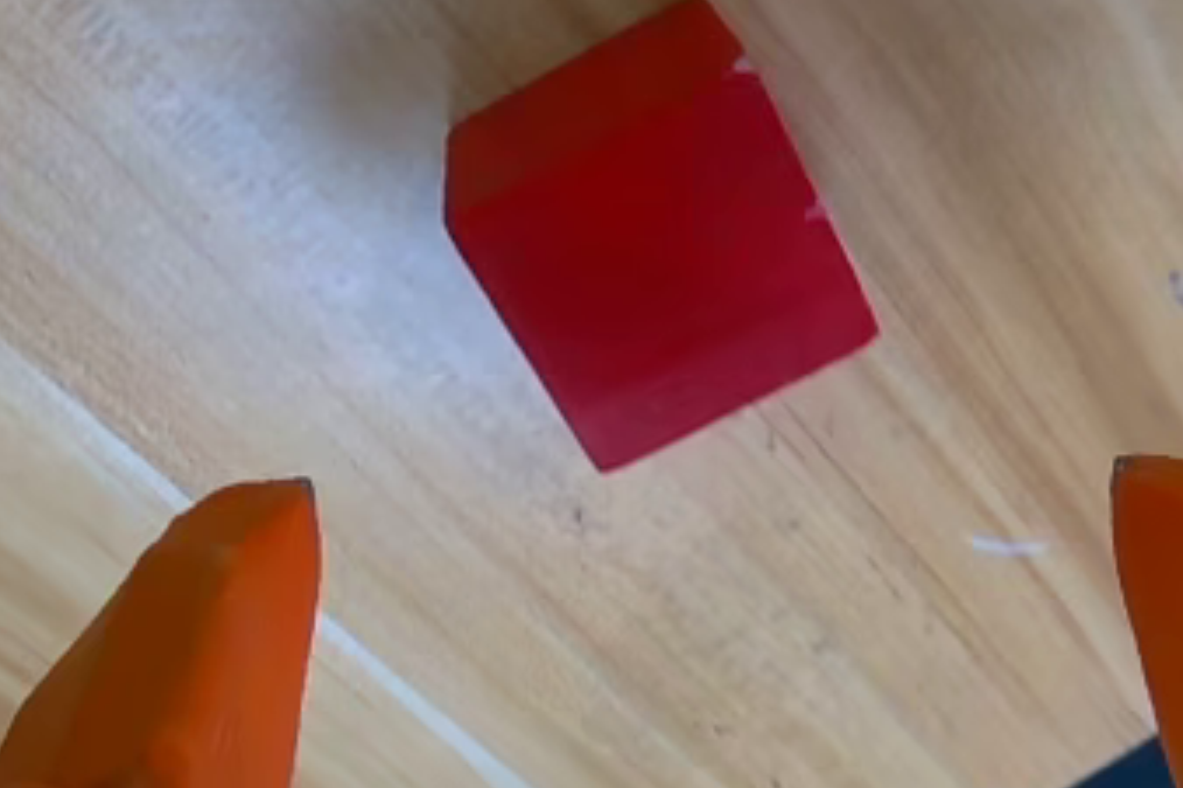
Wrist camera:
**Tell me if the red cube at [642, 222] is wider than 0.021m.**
Yes.

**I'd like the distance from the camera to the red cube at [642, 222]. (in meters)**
0.159

